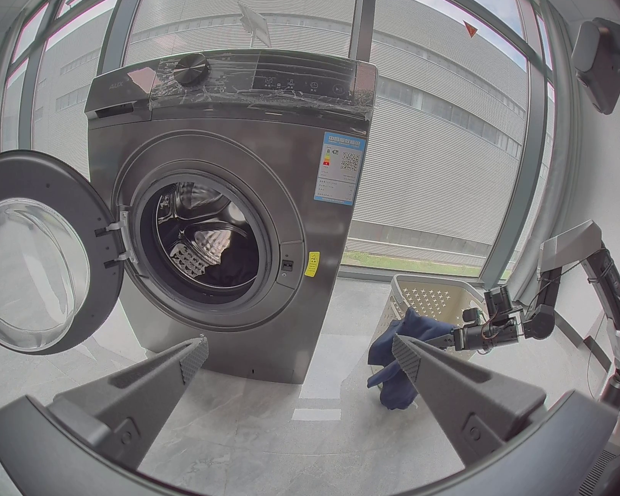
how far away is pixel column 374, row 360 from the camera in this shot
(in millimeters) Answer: Around 572 millimeters.
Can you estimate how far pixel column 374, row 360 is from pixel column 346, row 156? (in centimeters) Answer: Estimated: 59.0 centimeters.
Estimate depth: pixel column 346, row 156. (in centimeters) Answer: Estimated at 29.2 centimeters.
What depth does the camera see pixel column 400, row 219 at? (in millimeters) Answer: Close to 1185 millimeters.
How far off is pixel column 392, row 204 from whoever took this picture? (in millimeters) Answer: It's about 1139 millimeters away.
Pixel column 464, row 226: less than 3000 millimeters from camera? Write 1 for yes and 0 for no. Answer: 1
